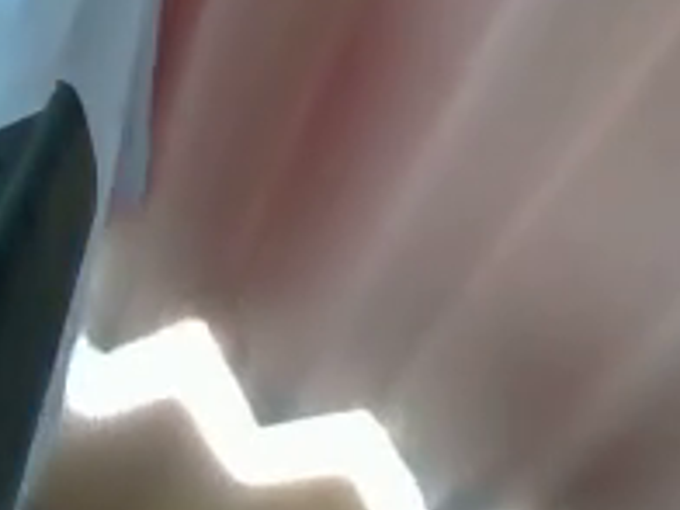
1. How much distance separates the camera from point x=383, y=199?
A: 1.46 m
B: 0.95 m
C: 2.25 m
D: 0.62 m
B
2. Find which of point x=494, y=175 and point x=466, y=431 lies farther from the camera.
A: point x=494, y=175
B: point x=466, y=431
B
3. Is point x=227, y=425 or point x=518, y=109 the nearer one?
A: point x=518, y=109
B: point x=227, y=425
A
4. Depth reading at point x=182, y=442?
A: 1.09 m
B: 1.61 m
A
